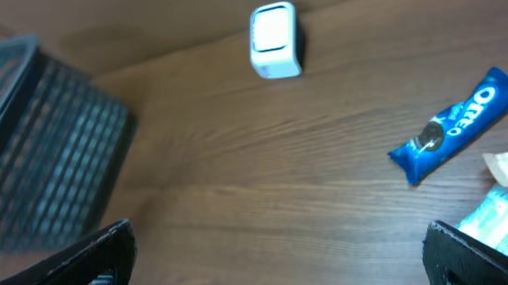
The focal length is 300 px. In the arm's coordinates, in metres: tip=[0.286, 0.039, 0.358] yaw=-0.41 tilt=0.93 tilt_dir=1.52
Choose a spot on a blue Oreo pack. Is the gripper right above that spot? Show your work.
Blue Oreo pack: pixel (452, 128)
Where the gripper would land: (396, 255)
Gap right in the picture ≈ 0.097 m
Gap up in the picture ≈ 0.156 m
Picture right, in the arm's axes = (cos(yaw), sin(yaw)) = (cos(-0.41), sin(-0.41)) = (0.917, -0.399)
Picture up, in the arm's axes = (-sin(yaw), cos(yaw)) = (0.399, 0.917)
Move = gap right × picture right + gap up × picture up = 0.097 × (0.917, -0.399) + 0.156 × (0.399, 0.917) = (0.151, 0.104) m
Goal = tip + move = (0.286, 0.039) + (0.151, 0.104) = (0.437, 0.143) m
Distance to move = √(0.151² + 0.104²) = 0.183 m
Lined up (within 0.02 m)? 0.183 ≥ 0.02, so no
